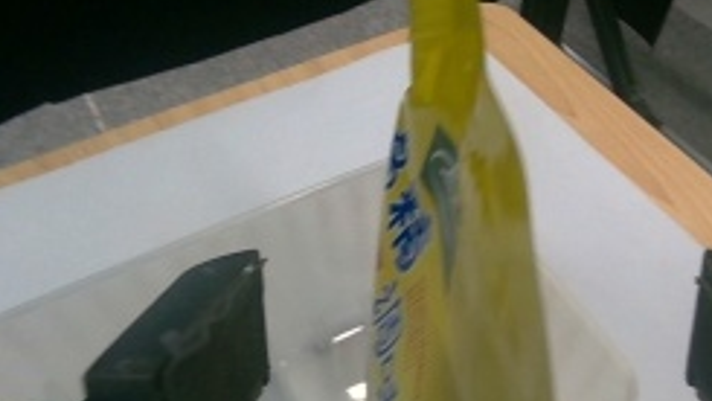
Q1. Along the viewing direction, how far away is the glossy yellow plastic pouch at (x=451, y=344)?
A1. Roughly 12.4 cm.

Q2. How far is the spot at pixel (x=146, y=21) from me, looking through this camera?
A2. Roughly 123.3 cm.

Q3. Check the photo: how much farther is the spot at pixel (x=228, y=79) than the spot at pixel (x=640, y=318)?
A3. Roughly 114.3 cm.

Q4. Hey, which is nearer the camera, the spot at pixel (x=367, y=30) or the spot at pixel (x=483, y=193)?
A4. The spot at pixel (x=483, y=193).

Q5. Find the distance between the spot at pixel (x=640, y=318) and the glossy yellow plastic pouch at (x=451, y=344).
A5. Roughly 21.3 cm.

